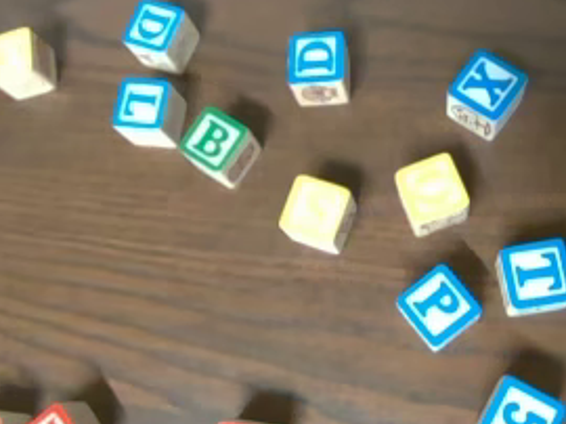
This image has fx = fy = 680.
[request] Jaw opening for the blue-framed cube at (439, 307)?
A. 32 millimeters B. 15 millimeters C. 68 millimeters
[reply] A
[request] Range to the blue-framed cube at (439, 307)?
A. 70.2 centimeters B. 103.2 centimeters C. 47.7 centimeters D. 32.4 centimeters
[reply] D
